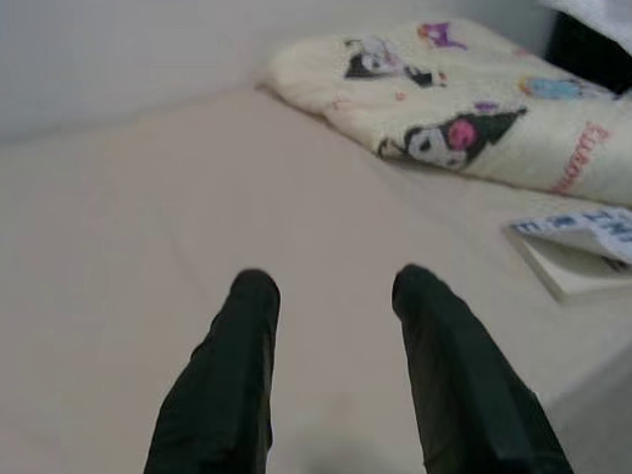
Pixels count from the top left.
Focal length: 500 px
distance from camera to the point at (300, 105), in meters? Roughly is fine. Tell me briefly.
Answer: It's 0.99 meters away.
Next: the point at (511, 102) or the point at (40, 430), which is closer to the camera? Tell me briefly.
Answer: The point at (40, 430).
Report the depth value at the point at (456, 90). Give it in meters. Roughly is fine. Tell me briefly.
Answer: It's roughly 0.97 meters from the lens.
